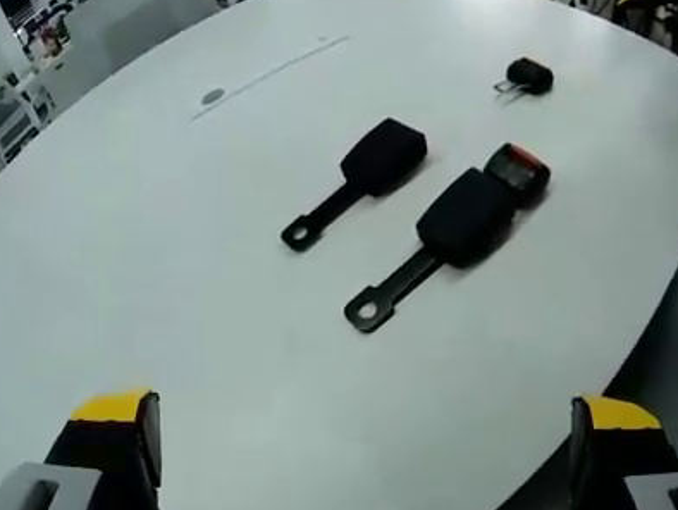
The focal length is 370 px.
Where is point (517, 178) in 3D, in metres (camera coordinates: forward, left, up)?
(0.272, -0.147, 0.062)

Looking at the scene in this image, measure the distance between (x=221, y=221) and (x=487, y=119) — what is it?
303 millimetres

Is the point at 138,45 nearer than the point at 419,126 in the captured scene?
No

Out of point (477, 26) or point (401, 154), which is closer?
point (401, 154)

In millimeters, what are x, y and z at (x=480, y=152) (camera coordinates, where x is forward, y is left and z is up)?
(330, -140, 100)

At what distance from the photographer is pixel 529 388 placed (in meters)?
0.213

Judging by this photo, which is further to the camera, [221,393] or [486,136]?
[486,136]

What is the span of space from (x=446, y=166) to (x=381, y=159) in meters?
0.067

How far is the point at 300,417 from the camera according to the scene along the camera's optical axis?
0.786 feet

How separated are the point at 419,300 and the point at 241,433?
166 mm

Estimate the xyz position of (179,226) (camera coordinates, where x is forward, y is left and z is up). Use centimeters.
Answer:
(36.6, 17.2, 2.8)

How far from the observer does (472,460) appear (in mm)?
198

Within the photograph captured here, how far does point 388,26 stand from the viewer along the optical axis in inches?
20.67

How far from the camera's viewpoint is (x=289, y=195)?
0.352 metres

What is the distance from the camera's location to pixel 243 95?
486 millimetres

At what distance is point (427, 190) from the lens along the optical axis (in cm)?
32.0

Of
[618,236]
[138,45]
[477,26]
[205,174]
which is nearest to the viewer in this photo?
[618,236]

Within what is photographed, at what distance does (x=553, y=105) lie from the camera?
0.346 metres

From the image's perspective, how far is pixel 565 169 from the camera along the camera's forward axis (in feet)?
0.974

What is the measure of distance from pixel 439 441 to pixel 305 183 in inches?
10.31

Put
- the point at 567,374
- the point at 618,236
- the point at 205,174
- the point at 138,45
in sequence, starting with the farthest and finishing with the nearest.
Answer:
the point at 138,45 > the point at 205,174 > the point at 618,236 > the point at 567,374

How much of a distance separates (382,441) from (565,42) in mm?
595

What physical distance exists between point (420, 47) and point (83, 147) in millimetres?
633
